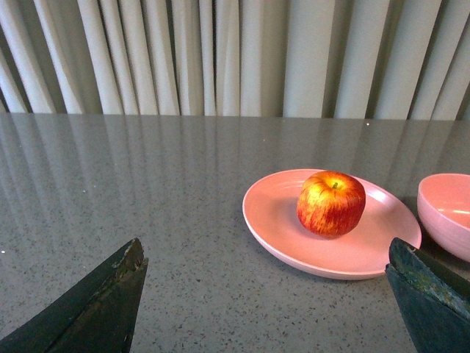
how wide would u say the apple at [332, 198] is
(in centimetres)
6.6 centimetres
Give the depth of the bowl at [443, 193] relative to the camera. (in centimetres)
36.0 centimetres
